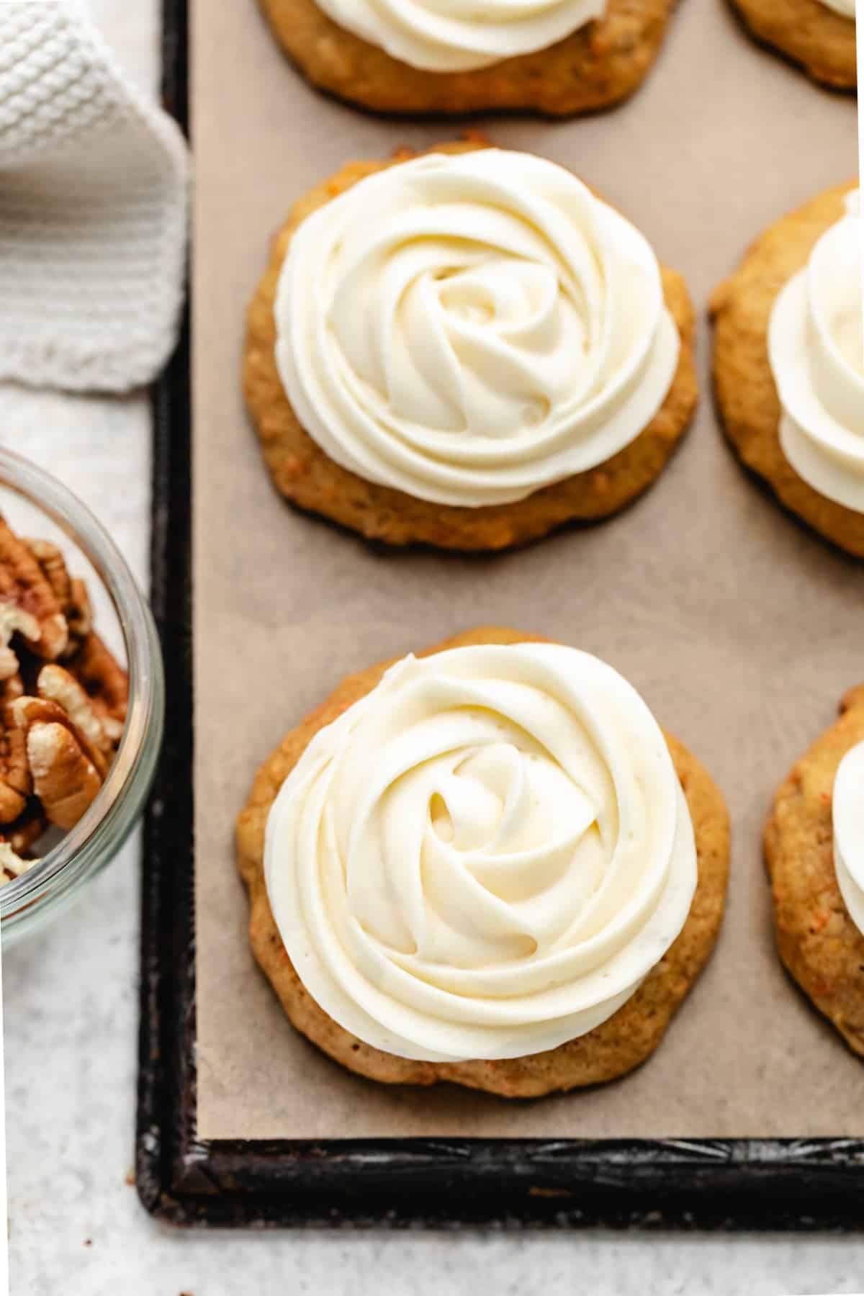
Q1. Say the depth of the pecan half at pixel [57, 758]. Report lengths in mm. Use a full sentence.
A1. The camera is separated from the pecan half at pixel [57, 758] by 340 mm.

Q2. I'm wondering how far the pecan half at pixel [57, 758] is from the cookie with frosting at pixel [486, 870]. Report lengths in mm. Use a full sentence.
A2. Measured point to point, the cookie with frosting at pixel [486, 870] and the pecan half at pixel [57, 758] are 68 mm apart.

Q3. How far do you reckon the surface at [423, 551] is from the surface at [235, 535]? Report lengths in mm. Reply in plain English.
A3. Straight-line distance, the surface at [423, 551] to the surface at [235, 535]: 32 mm.

Q4. Judging from the image, how far is the surface at [618, 608] from the surface at [150, 1041]? Report lengths in mm. Use a full sentence.
A4. Taking depth into account, the surface at [618, 608] and the surface at [150, 1041] are 107 mm apart.

